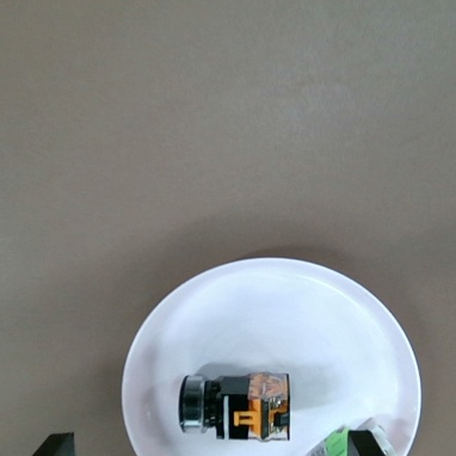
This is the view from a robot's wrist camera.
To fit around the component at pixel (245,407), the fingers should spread 1.4 in.
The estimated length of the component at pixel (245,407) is 2.5 in.
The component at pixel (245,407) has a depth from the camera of 10.6 in.
